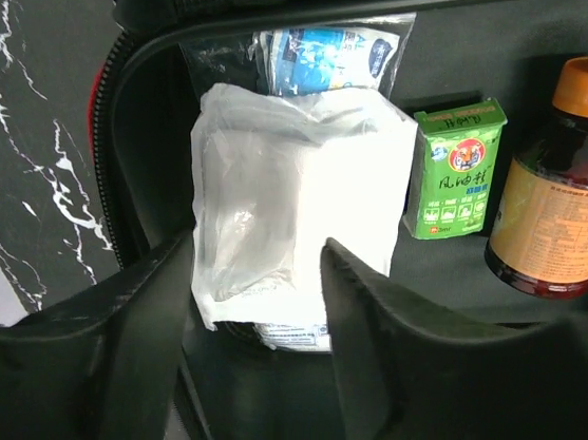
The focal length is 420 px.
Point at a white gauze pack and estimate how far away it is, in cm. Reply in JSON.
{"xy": [294, 173], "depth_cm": 15.4}
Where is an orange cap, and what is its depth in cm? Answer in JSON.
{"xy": [580, 91], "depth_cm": 15.0}
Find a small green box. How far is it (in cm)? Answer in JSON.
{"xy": [458, 139], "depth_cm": 16.6}
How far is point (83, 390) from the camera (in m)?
0.063
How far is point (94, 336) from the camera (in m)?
0.067
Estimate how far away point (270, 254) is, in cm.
17.3
